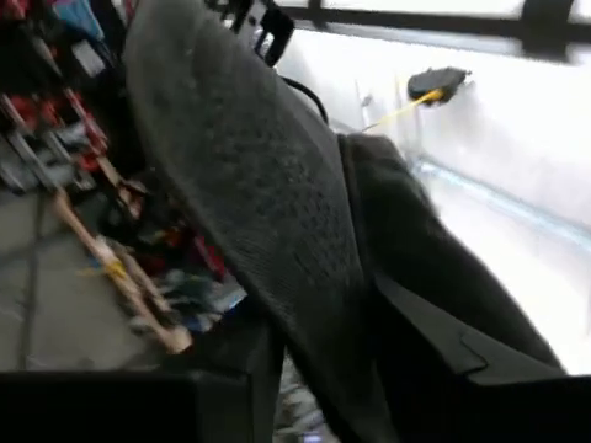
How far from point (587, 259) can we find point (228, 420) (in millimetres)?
3090

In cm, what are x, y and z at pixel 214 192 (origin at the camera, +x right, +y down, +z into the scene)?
(-1.9, -0.7, 9.4)

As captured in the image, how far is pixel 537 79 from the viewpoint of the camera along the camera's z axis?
7.360 feet

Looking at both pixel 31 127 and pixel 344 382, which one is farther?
pixel 31 127

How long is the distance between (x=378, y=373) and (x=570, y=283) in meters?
3.230

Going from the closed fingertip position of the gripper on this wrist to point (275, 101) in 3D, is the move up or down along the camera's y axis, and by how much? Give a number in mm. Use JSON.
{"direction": "up", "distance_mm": 52}

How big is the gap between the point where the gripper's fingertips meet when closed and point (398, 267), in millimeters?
29

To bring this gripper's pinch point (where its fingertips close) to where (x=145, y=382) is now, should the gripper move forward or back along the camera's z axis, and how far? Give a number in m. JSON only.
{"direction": "back", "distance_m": 0.075}

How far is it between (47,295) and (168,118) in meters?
3.863

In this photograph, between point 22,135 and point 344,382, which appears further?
point 22,135

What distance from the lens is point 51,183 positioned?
84.03 inches

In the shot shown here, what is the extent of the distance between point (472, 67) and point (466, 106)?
0.282m

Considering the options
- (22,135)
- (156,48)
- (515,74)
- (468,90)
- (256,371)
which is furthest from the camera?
(468,90)

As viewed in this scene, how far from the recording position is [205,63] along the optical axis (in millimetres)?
99

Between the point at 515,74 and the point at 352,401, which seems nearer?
the point at 352,401

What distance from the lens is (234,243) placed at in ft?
0.301

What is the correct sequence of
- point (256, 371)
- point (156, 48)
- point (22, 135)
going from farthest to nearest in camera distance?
point (22, 135), point (156, 48), point (256, 371)

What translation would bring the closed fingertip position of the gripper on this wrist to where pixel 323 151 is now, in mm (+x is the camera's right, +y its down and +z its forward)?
(0, -39, 2)

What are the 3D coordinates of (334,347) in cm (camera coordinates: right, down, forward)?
(0.9, 3.1, 9.6)

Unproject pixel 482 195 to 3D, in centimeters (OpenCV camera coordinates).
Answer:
(139.7, -19.8, 299.2)

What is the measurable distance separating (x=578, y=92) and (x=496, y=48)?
3.944 ft

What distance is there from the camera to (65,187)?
7.531 feet

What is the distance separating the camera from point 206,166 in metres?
0.095

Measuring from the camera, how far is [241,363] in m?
0.060

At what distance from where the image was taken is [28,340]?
265.7 centimetres

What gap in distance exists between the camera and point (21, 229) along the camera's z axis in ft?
10.225

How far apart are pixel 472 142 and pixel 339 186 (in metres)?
3.106
